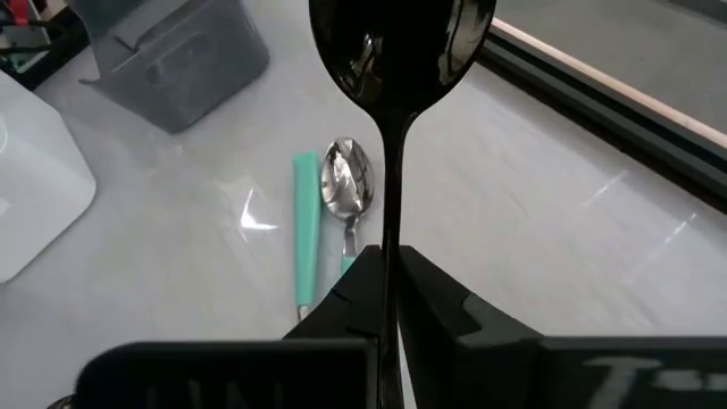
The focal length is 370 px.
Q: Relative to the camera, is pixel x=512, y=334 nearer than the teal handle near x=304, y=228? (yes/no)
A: yes
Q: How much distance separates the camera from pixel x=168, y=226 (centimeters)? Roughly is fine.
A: 30 centimeters
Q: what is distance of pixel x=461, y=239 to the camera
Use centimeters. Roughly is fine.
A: 23 centimeters
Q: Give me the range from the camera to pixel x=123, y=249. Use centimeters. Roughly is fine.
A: 31 centimeters
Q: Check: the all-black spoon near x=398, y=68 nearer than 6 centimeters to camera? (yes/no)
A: no
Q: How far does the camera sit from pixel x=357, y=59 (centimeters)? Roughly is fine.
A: 9 centimeters
